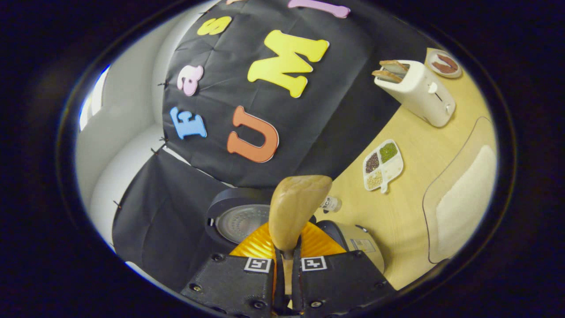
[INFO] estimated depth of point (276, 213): 7.8 cm.
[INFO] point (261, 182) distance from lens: 86.4 cm.
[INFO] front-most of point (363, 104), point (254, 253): Point (254, 253).
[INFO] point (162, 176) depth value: 81.6 cm.
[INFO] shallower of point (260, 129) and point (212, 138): Point (260, 129).
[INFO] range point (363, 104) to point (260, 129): 49.2 cm.
